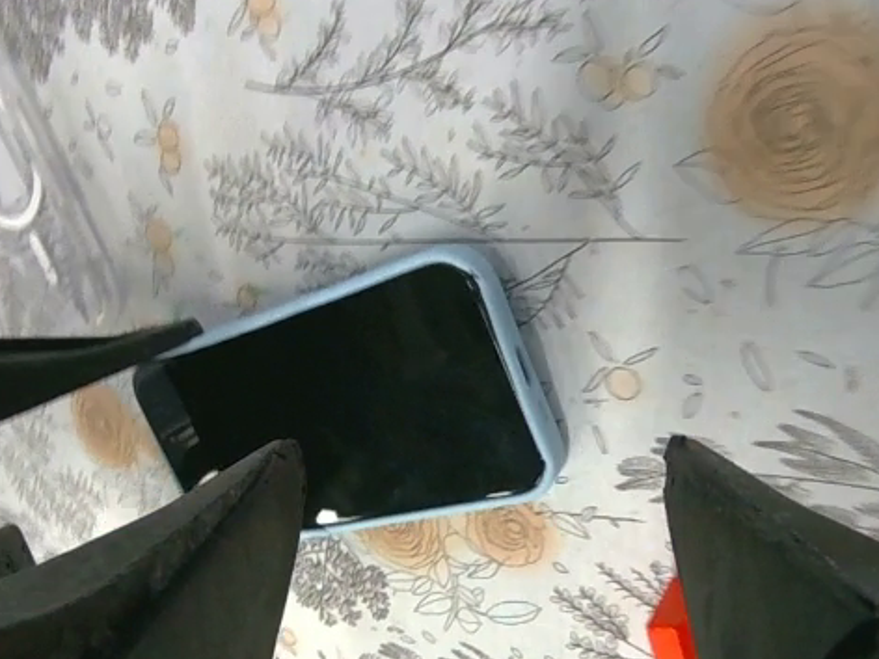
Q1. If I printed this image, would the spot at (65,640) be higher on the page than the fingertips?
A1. no

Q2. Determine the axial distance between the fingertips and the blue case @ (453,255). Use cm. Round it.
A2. 8 cm

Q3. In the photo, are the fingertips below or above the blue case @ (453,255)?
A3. below

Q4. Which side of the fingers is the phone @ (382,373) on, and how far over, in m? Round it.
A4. 0.03 m to the left

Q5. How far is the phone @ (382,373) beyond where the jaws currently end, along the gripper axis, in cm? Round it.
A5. 7 cm

